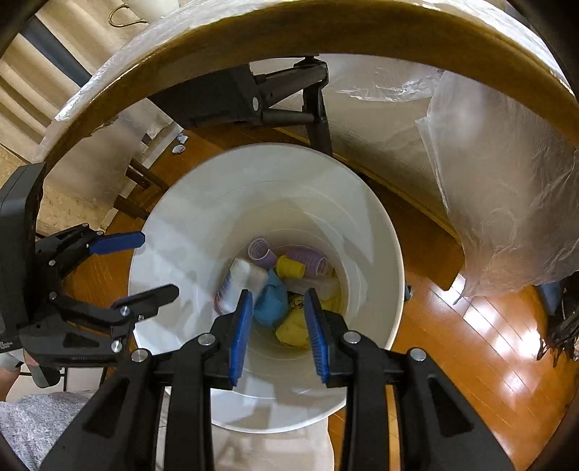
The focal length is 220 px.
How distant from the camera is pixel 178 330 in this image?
0.778ft

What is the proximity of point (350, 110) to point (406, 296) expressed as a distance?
0.684 meters

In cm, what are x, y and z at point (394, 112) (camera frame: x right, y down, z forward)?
(34.7, -39.1, 51.4)

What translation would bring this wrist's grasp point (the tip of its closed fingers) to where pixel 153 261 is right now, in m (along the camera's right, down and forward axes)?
(-0.146, -0.017, 0.102)

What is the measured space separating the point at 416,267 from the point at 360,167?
1.531ft

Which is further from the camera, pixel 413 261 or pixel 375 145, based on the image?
pixel 413 261

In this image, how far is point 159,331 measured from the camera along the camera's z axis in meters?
0.215

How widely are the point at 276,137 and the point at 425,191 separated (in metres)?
0.936

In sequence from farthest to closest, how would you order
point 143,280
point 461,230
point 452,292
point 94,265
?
point 94,265 > point 452,292 > point 461,230 > point 143,280

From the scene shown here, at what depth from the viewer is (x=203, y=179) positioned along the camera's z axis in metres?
0.232

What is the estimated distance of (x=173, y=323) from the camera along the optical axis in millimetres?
237

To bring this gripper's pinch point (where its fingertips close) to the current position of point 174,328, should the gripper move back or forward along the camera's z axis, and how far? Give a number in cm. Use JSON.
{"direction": "forward", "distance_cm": 10.5}

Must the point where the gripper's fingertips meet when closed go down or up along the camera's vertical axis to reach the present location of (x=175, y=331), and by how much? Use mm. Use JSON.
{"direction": "down", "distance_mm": 67}

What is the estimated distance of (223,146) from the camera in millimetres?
1320

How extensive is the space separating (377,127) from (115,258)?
1.716 meters

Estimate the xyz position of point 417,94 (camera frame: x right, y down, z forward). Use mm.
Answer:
(445, -477, 489)

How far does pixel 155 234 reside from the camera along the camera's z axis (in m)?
0.229

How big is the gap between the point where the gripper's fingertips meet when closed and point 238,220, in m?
0.167

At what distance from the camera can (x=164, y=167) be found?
4.740ft

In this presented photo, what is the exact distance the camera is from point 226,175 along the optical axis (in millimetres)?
232

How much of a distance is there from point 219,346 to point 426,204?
0.640 metres

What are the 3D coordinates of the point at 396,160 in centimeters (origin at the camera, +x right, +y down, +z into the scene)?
(31.3, -22.1, 50.1)

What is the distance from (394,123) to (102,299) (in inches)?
76.68

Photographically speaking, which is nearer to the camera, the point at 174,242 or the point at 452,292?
the point at 174,242

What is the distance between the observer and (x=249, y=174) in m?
0.228

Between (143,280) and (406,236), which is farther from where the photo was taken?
(406,236)

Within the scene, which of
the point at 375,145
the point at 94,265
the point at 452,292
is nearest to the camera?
the point at 375,145
